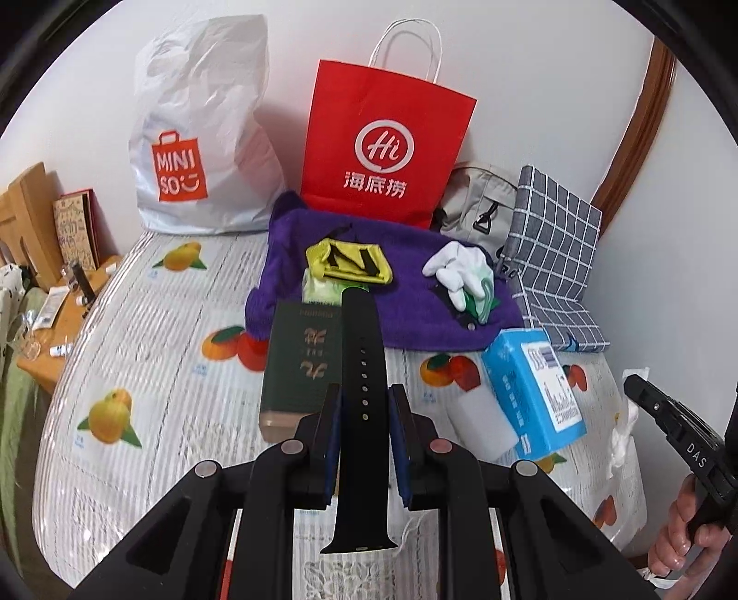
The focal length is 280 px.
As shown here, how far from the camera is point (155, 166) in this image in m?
0.258

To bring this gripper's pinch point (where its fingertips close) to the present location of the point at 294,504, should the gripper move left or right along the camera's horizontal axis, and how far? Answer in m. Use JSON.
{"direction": "left", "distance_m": 0.018}

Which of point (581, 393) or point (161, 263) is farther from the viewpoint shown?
point (581, 393)

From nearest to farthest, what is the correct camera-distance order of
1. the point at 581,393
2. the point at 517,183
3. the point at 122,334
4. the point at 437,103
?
1. the point at 122,334
2. the point at 437,103
3. the point at 581,393
4. the point at 517,183

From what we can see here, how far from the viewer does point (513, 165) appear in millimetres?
483

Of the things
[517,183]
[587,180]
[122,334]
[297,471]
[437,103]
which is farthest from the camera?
[587,180]

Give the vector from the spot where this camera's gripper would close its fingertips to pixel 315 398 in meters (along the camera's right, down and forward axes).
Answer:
(-0.037, 0.023, 0.074)

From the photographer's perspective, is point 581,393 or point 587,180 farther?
point 587,180

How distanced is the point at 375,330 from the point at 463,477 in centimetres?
8.6

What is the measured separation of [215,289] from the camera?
320 mm

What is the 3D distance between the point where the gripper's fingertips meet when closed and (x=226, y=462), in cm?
17.0

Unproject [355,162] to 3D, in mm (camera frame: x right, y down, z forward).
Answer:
(-13, -233, 372)

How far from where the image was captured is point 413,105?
30.3 cm

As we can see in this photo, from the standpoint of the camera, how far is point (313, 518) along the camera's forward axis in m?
0.195

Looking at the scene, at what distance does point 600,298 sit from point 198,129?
896 mm

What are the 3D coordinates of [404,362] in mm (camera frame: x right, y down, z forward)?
(45, 47, 320)

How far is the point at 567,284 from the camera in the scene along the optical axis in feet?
1.543

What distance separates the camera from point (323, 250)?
32.4cm

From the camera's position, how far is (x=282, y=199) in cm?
39.9

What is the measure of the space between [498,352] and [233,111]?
42.2 centimetres

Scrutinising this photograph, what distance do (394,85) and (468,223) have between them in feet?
0.891

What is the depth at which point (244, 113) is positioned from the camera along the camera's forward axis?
0.786 ft

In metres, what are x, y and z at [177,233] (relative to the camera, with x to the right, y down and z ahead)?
(-0.293, -0.136, 0.359)

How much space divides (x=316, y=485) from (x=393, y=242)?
420mm

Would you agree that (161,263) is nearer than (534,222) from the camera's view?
Yes

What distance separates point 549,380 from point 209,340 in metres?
0.388

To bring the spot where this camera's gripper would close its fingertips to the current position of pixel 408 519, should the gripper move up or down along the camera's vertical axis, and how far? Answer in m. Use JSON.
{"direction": "down", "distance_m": 0.145}
